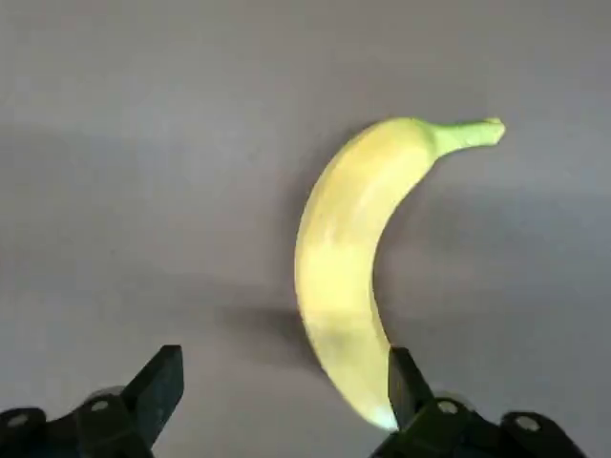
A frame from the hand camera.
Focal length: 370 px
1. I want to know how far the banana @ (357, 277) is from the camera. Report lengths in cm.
17.9
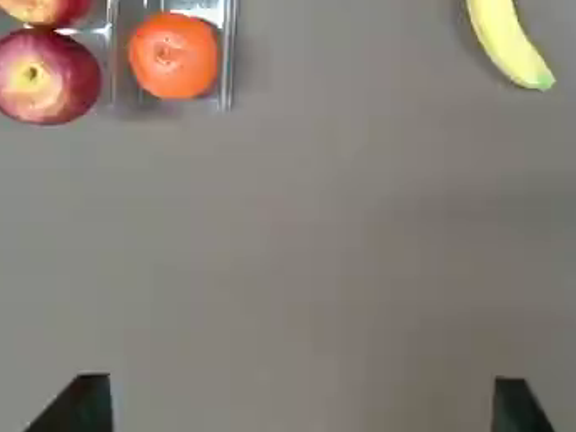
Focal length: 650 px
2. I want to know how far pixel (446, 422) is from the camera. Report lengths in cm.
69.2
